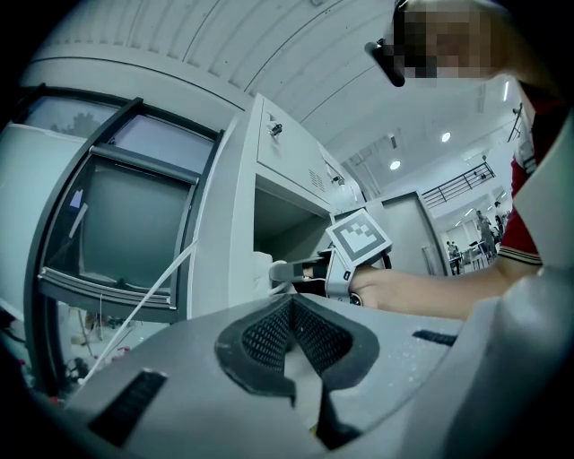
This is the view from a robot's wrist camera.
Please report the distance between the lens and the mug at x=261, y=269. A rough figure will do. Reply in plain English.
From the viewpoint of this photo, the mug at x=261, y=269 is 0.23 meters away.
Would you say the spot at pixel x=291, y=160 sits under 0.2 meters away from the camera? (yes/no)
No
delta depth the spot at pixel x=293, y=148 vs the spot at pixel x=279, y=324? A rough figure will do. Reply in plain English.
The spot at pixel x=293, y=148 is farther from the camera than the spot at pixel x=279, y=324 by 0.29 meters.
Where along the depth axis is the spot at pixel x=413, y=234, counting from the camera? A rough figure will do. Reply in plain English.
The spot at pixel x=413, y=234 appears at a camera distance of 0.26 meters.
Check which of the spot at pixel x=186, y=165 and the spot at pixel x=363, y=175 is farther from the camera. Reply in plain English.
Of the spot at pixel x=186, y=165 and the spot at pixel x=363, y=175, the one farther from the camera is the spot at pixel x=363, y=175.
